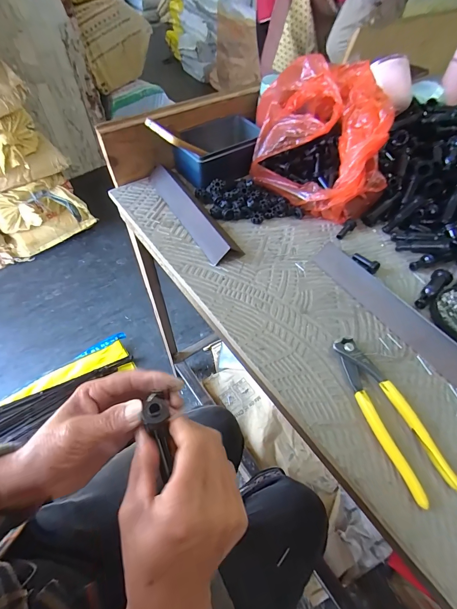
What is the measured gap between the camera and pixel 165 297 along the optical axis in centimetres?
140.0

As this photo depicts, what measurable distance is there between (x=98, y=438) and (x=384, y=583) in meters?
1.04

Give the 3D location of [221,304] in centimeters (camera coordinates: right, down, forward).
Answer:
(-0.9, 0.0, 39.3)

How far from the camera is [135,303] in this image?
4.518ft

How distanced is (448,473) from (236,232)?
0.38m

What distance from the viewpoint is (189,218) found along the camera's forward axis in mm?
474

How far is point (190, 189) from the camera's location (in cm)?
55.5

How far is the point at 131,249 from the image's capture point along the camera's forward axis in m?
1.58

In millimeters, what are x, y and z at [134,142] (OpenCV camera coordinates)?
(-153, -264, 506)

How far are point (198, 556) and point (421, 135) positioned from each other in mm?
673

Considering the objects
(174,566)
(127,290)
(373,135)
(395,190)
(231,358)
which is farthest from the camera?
(127,290)

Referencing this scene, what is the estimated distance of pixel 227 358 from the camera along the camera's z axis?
111.3cm

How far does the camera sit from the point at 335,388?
0.33 metres

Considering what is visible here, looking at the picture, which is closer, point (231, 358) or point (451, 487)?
point (451, 487)

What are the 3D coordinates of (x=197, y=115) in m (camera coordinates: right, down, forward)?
(-0.054, -0.329, 0.540)

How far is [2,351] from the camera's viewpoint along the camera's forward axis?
4.110 feet

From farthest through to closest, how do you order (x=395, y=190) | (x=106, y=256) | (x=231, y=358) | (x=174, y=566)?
(x=106, y=256) > (x=231, y=358) > (x=395, y=190) > (x=174, y=566)

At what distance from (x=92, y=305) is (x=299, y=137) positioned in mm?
1212

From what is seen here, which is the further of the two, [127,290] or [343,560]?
[127,290]

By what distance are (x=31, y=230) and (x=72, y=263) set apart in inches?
9.36

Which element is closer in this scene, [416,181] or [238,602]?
[238,602]

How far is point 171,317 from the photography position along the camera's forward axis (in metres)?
1.38

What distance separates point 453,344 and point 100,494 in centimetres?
48.1
